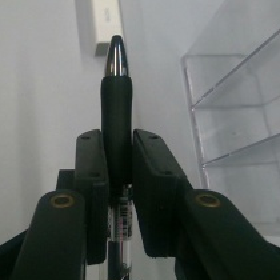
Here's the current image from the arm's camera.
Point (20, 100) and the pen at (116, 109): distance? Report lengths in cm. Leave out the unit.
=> 11
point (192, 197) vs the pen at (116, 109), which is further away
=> pen at (116, 109)
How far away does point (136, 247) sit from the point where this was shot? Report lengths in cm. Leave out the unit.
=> 18
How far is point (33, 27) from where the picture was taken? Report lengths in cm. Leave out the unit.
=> 20
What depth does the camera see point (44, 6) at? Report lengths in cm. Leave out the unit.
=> 20
